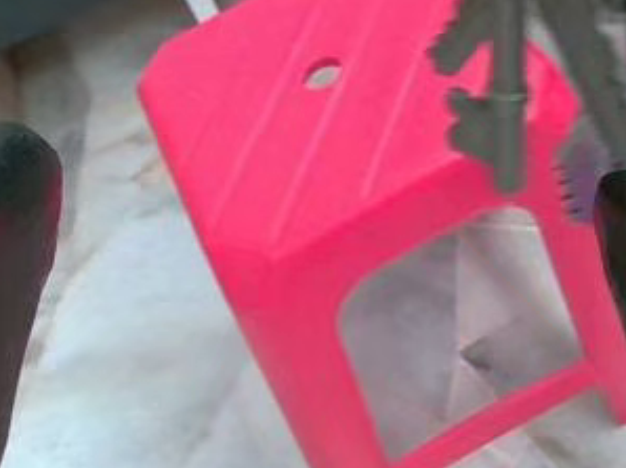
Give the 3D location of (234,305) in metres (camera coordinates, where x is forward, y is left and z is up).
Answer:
(0.580, 0.054, -0.046)

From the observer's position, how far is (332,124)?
58.5 centimetres

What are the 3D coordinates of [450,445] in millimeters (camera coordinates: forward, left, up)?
(769, -116, -180)

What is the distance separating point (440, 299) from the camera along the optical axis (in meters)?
0.975

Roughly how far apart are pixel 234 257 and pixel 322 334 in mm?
94

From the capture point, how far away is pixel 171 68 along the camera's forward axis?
678 mm

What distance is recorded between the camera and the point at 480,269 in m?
0.983

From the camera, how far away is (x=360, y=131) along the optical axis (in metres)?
0.574

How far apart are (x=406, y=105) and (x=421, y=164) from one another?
0.178ft

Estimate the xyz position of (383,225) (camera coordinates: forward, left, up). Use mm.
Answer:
(551, -44, 7)

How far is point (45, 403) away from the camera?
3.454 ft

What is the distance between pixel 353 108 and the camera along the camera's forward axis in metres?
0.589

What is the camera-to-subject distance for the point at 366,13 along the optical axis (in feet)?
2.126

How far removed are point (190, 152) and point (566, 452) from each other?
1.602ft

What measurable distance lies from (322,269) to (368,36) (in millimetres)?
188

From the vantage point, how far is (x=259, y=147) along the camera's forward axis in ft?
1.947
